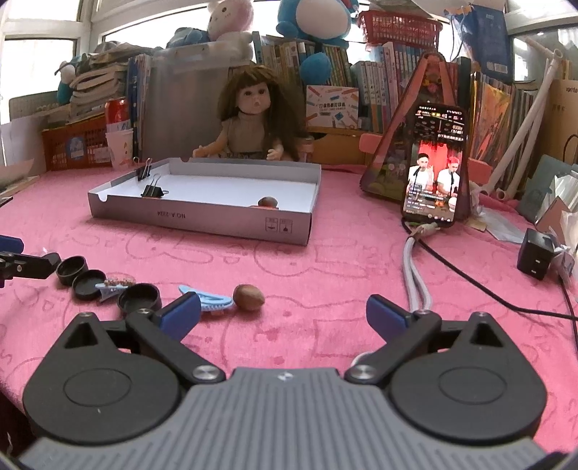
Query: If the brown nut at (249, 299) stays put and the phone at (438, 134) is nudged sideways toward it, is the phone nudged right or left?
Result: left
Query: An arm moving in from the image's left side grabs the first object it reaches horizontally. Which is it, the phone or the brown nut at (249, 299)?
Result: the brown nut
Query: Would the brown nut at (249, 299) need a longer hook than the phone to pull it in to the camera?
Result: no
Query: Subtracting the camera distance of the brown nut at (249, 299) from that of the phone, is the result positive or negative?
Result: positive
